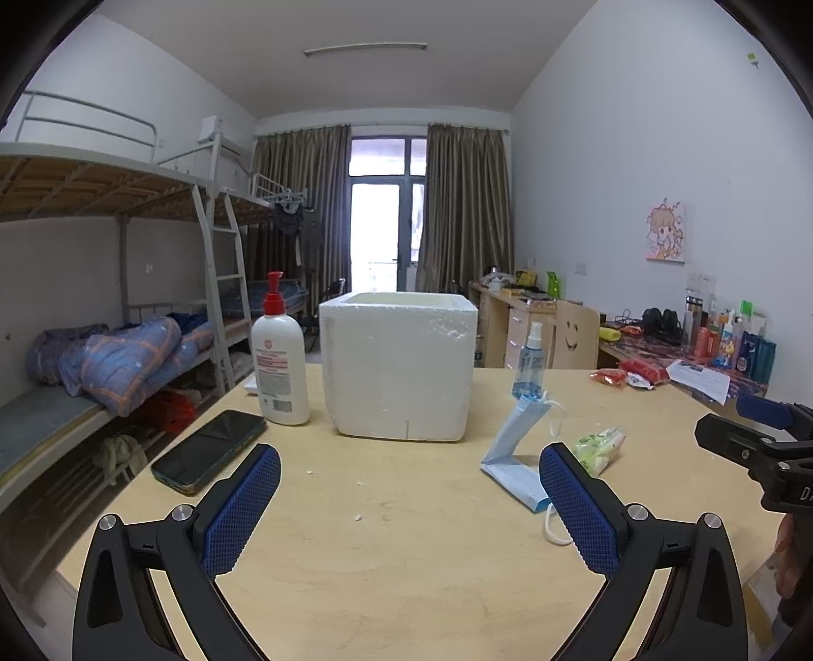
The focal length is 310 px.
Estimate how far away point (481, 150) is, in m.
3.136
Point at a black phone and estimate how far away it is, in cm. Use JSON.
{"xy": [209, 453], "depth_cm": 28.3}
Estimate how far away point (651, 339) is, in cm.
97.8
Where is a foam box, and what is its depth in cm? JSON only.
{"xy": [399, 364], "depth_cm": 33.4}
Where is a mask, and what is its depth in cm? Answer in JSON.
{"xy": [511, 476], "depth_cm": 28.2}
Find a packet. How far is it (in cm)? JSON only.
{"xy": [600, 448], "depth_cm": 28.8}
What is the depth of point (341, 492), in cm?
27.0
